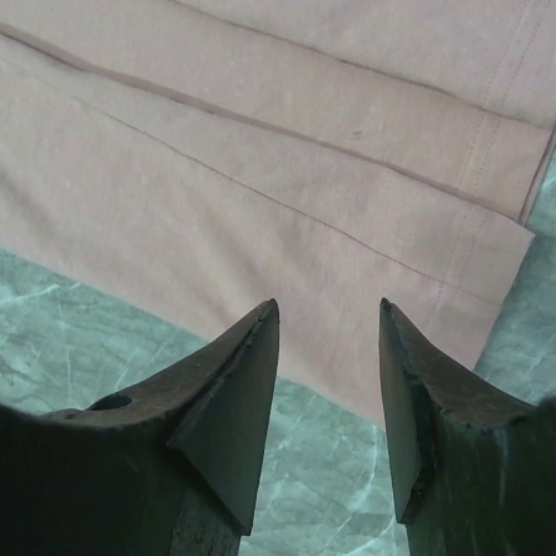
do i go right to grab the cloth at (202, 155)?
no
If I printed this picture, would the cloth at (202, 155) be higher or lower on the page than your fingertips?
higher
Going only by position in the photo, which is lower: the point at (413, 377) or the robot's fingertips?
the point at (413, 377)
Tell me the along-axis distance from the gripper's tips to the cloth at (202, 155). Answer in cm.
9.6 cm
